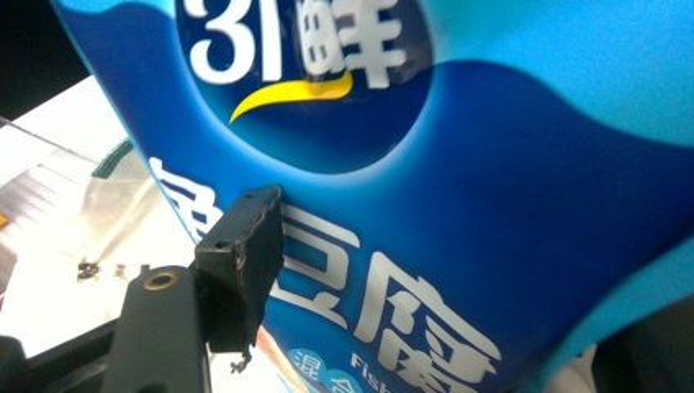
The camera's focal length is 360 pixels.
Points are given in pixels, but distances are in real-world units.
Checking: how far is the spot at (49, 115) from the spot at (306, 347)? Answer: 54.1 cm
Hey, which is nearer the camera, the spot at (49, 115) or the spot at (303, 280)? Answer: the spot at (303, 280)
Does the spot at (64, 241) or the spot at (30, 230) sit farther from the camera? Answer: the spot at (30, 230)
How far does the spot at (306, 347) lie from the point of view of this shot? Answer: 12.2 cm
